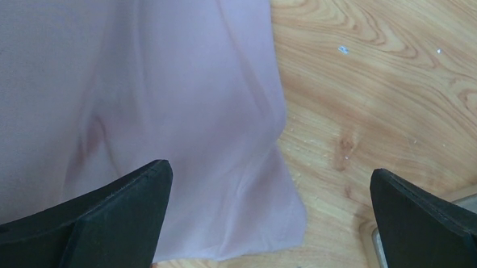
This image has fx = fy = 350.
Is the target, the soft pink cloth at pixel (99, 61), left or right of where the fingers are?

Left

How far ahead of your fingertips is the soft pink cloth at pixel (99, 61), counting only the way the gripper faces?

1.9 inches

